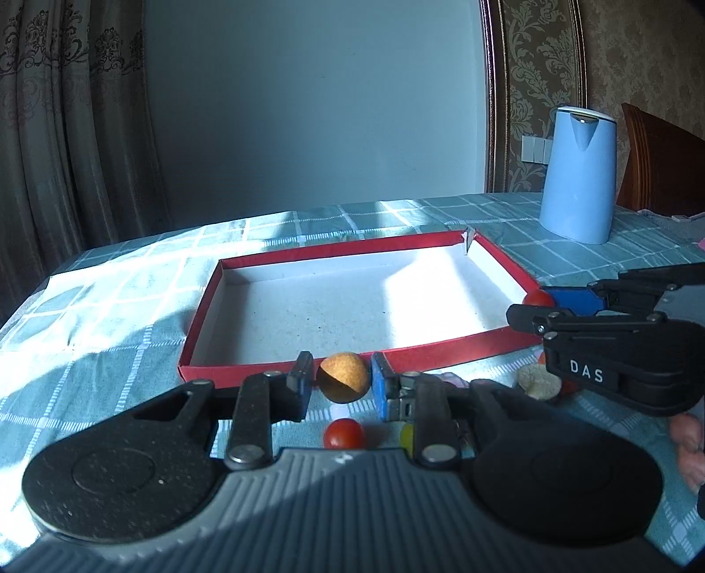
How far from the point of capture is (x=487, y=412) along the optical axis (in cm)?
7.5

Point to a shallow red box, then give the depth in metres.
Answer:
(450, 351), 0.231 metres

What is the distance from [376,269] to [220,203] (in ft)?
3.205

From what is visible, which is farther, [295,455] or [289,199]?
[289,199]

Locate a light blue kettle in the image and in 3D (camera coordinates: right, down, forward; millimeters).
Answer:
(577, 176), at (393, -172, 429)

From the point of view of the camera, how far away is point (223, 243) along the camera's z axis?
1.624 ft

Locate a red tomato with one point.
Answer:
[344,434]

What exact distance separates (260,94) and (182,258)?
2.648 ft

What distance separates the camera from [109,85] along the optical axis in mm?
767

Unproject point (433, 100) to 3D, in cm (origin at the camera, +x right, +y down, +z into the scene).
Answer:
(30.2, -59.9, 95.8)

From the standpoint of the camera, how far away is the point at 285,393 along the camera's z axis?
0.102 meters

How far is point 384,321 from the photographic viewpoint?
0.305m

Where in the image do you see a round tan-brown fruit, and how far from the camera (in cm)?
[344,377], 13.6 cm

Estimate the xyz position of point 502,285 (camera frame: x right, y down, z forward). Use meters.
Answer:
(0.178, 0.006, 0.337)

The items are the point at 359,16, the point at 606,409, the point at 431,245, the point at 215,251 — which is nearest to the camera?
the point at 606,409

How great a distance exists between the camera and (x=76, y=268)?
47.2cm

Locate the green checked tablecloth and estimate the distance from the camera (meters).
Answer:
(110,309), 0.342 meters

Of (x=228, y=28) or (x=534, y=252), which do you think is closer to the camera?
(x=534, y=252)

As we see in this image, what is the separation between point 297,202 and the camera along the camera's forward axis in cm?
116.9

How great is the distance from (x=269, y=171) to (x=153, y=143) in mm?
503

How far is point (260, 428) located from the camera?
0.071 meters

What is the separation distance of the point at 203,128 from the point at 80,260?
2.457ft
